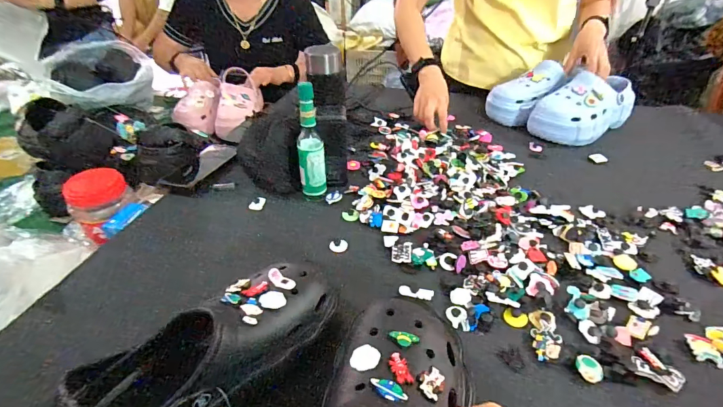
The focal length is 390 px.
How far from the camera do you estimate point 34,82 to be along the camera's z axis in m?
1.082

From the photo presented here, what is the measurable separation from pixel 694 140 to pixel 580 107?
0.894 ft

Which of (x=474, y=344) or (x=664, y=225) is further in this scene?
(x=664, y=225)

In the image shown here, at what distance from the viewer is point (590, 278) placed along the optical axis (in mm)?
483

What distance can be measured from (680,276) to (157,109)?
4.014 ft

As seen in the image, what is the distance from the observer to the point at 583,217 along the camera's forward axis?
59.4 cm

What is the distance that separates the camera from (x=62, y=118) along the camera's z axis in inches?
27.89

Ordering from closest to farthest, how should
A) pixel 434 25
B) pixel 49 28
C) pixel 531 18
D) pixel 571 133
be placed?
pixel 571 133 < pixel 531 18 < pixel 49 28 < pixel 434 25

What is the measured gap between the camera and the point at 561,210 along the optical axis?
583 millimetres

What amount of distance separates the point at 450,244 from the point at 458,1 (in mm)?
707

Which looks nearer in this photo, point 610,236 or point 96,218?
point 610,236

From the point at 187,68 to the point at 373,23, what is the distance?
1.786 meters

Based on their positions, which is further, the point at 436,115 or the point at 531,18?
the point at 531,18

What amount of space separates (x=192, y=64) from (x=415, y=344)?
3.570ft

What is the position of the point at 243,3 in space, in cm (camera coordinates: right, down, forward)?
(-35.7, -60.2, 116.9)

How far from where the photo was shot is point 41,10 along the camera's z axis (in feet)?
3.619

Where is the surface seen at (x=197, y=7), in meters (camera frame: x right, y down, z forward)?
(-0.525, -0.628, 1.241)

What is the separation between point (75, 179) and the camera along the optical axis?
612mm

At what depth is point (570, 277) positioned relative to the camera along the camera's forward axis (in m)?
0.490

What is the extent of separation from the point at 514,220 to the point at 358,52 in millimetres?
2354

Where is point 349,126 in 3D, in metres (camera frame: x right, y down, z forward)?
(-0.026, -0.162, 0.818)

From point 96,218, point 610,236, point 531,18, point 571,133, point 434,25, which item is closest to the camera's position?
point 610,236

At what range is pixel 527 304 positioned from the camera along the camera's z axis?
45.3 cm
